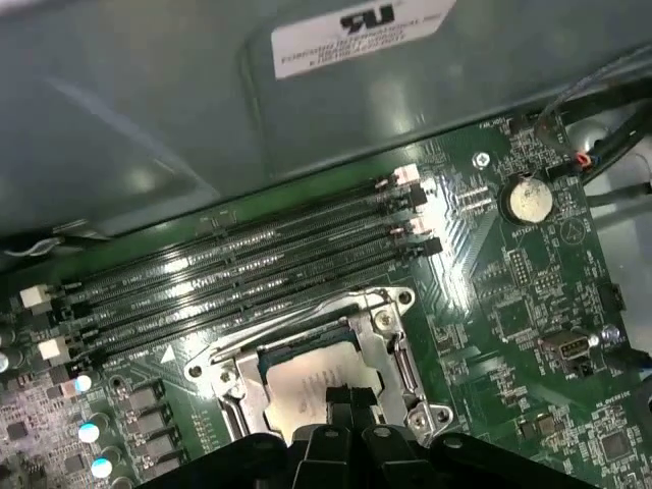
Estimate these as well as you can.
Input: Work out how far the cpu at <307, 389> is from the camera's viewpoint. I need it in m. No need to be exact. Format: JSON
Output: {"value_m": 0.17}
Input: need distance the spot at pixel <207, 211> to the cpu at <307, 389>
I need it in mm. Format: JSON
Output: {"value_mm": 85}
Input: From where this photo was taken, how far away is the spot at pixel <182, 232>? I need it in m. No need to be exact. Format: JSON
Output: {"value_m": 0.17}
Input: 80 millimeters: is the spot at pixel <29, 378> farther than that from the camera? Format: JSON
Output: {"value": true}
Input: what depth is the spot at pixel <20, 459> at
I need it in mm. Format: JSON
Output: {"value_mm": 164}
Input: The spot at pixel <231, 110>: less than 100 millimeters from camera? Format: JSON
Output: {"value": true}
